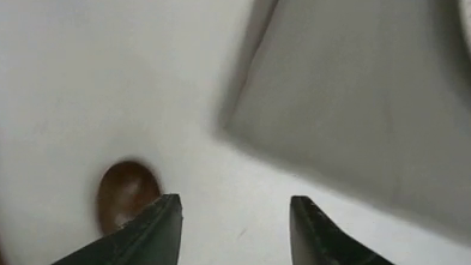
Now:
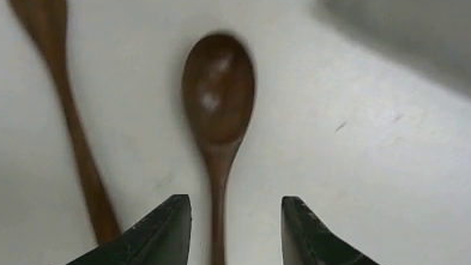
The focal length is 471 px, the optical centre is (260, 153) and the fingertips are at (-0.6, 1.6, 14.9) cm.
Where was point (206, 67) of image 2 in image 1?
[118, 191]
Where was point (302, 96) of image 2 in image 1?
[205, 208]
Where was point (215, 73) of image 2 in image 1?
[126, 196]
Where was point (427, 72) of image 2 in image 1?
[313, 177]
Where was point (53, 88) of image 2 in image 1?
out of view
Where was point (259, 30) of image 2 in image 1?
[164, 154]
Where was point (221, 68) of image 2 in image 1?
[131, 191]
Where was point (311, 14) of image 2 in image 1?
[209, 138]
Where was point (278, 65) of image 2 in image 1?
[182, 183]
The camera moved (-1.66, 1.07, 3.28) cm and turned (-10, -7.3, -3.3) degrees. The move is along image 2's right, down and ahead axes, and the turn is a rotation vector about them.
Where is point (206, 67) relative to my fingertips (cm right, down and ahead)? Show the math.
In image 1: (118, 191)
Lens distortion: small
With the camera's turn undone = (118, 191) rotated by (10, 7.3, 3.3) degrees = (182, 102)
Parallax in y = 102 - 67 = 35 px
Pixels from centre = 102 - 153 = -51 px
Depth = (focal length * move down - pixels from centre * move ahead) / parallax = (471 * 1.07 - (-51) * 3.28) / 35 = (503.97 - (-167.28)) / 35 = 671.25 / 35 = 19.2 cm
Right of the camera = (x - centre x) * depth / focal length = (206 - 260) * 19.2 / 471 = -2.2 cm
Down from the camera = (y - centre y) * depth / focal length = (67 - 153) * 19.2 / 471 = -3.5 cm
Offset = (right, down, depth) - fingertips = (-2.2, -3.5, 19.2) - (-0.6, 1.6, 14.9) = (-1.6, -5.1, 4.3) cm
Would closing now pinch that exact spot? no
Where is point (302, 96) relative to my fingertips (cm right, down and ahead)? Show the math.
In image 1: (205, 208)
Lens distortion: small
With the camera's turn undone = (205, 208) rotated by (10, 7.3, 3.3) degrees = (265, 124)
Parallax in x = 265 - 302 = -37 px
Pixels from centre = 265 - 260 = 5 px
Depth = (focal length * move right - pixels from centre * move ahead) / parallax = (471 * (-1.66) - 5 * 3.28) / (-37) = (-781.86 - 16.4) / (-37) = -798.26 / (-37) = 21.6 cm
Right of the camera = (x - centre x) * depth / focal length = (302 - 260) * 21.6 / 471 = 1.9 cm
Down from the camera = (y - centre y) * depth / focal length = (96 - 153) * 21.6 / 471 = -2.6 cm
Offset = (right, down, depth) - fingertips = (1.9, -2.6, 21.6) - (-0.6, 1.6, 14.9) = (2.5, -4.2, 6.7) cm
Would closing now pinch that exact spot? no
